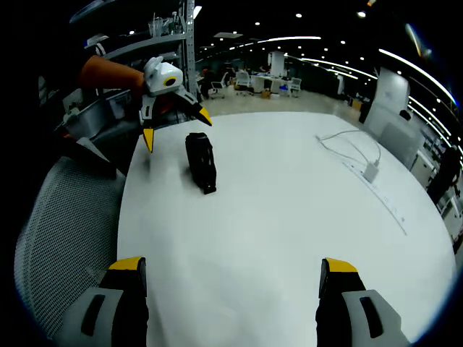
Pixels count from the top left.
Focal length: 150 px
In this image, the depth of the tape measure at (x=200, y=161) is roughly 26cm.
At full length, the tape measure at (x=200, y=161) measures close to 11cm.
